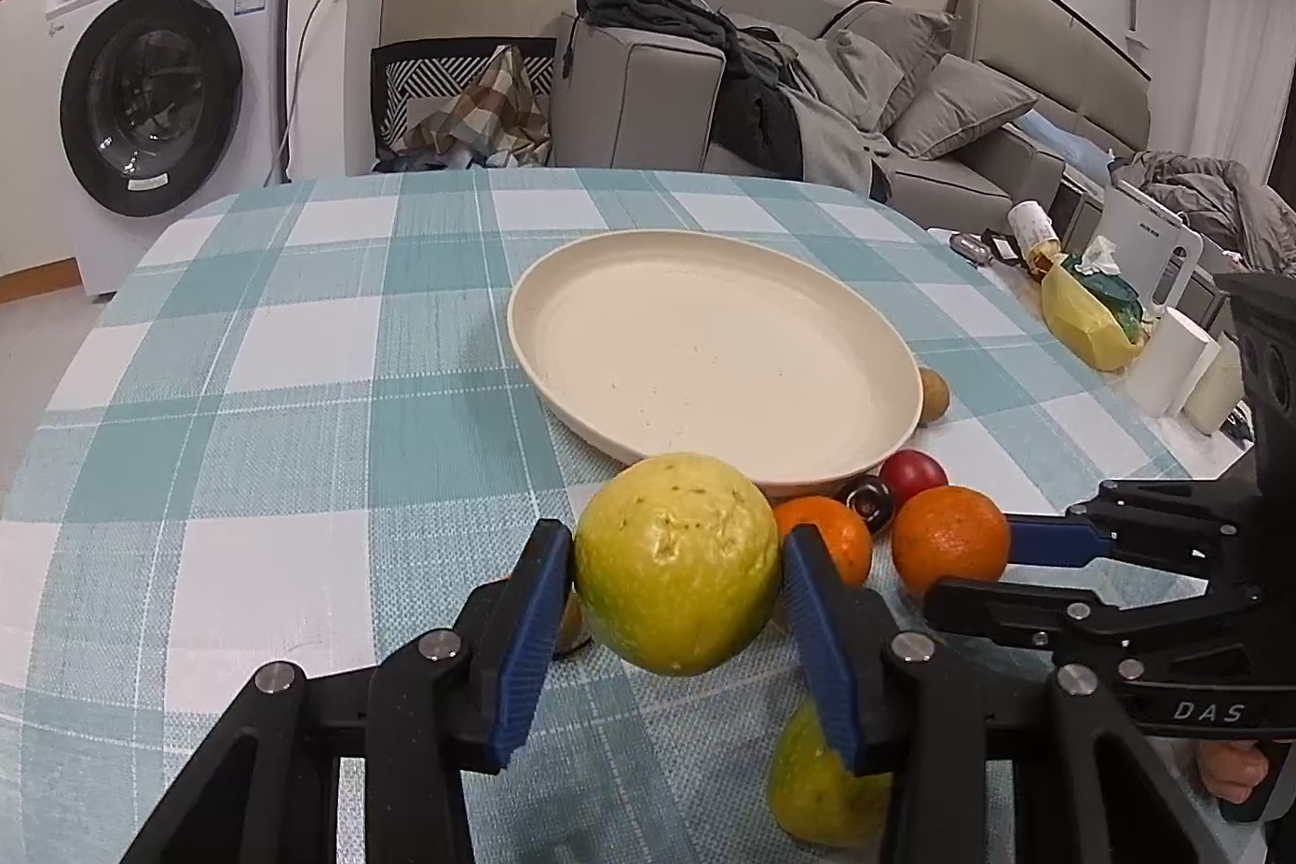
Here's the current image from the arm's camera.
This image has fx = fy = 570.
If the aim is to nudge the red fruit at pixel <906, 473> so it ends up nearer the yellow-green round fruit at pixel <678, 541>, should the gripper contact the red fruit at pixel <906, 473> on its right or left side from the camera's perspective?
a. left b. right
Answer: b. right
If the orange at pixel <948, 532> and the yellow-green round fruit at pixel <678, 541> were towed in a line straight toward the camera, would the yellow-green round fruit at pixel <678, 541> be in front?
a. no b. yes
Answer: b. yes
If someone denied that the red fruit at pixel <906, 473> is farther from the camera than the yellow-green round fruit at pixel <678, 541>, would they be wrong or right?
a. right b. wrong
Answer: b. wrong
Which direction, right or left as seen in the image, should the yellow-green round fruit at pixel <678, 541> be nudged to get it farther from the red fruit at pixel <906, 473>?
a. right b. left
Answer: b. left
